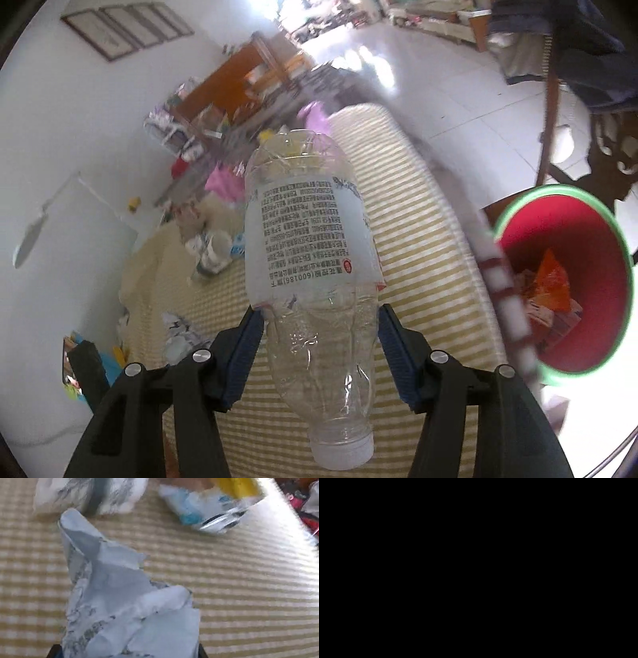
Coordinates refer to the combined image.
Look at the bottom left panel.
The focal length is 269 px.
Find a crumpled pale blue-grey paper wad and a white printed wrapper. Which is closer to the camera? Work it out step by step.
Crumpled pale blue-grey paper wad: pixel (125, 613), depth ≈ 10.0 cm
White printed wrapper: pixel (87, 480), depth ≈ 19.3 cm
Compare the depths: 10.0 < 19.3
Answer: crumpled pale blue-grey paper wad
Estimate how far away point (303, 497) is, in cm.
184.4
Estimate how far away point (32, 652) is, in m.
0.15
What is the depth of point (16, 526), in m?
0.20
